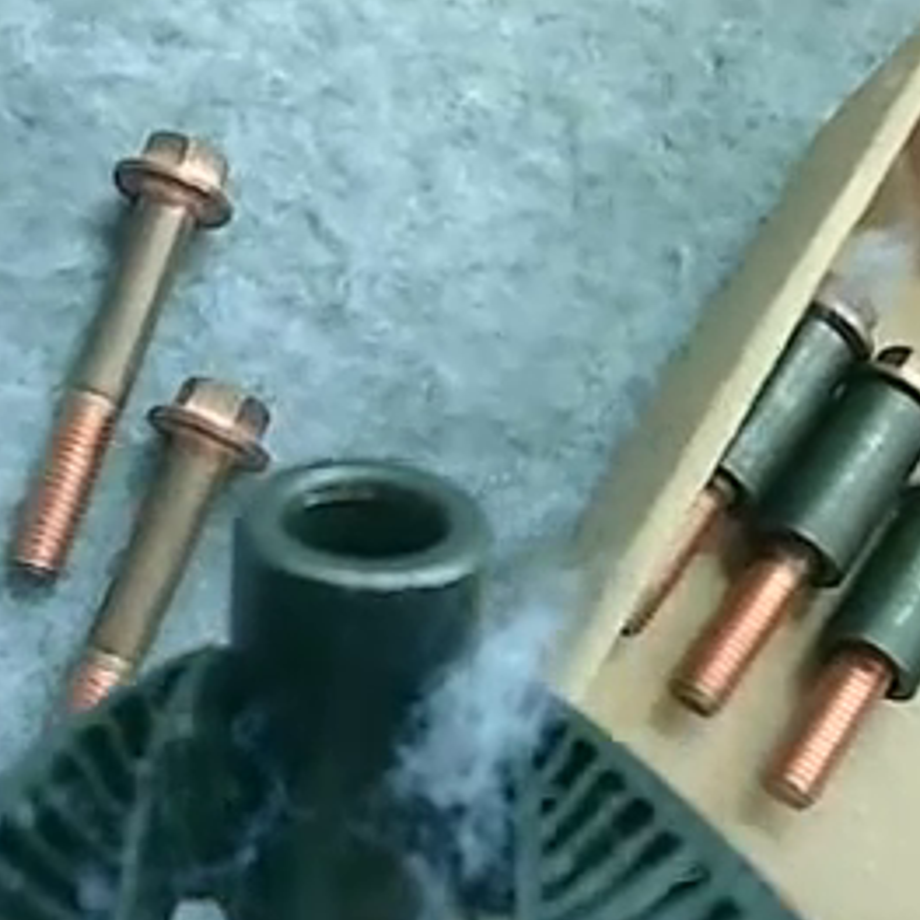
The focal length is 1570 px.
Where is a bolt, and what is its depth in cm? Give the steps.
Pixel: (173, 180)
Endpoints: (65, 563), (189, 137)
Apparent span = √((189 - 65)² + (563 - 137)²) = 444 px
Physical span ≈ 7.2 cm
Distance = focal length × physical span / apparent span = 1570 × 7.2 / 444 = 25.5 cm
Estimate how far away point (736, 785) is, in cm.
26.2
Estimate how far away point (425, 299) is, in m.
0.278
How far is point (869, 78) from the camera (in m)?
0.291
